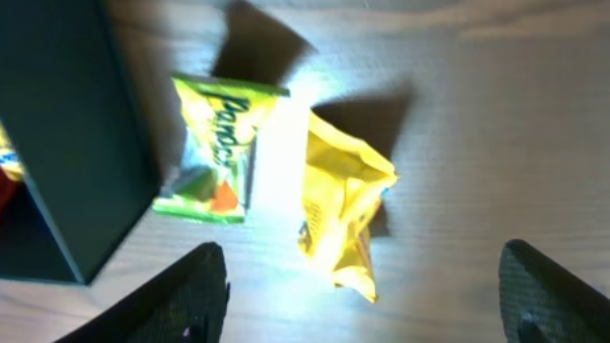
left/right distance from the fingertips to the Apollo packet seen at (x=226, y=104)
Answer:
left 0.065 m
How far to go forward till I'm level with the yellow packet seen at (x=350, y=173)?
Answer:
roughly 0.124 m
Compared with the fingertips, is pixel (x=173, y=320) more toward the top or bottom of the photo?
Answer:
bottom
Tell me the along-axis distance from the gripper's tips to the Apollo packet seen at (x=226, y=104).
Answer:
roughly 0.123 m
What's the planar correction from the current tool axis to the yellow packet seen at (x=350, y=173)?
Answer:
left 0.004 m and down 0.052 m
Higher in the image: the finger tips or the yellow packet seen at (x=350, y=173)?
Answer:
the yellow packet seen at (x=350, y=173)
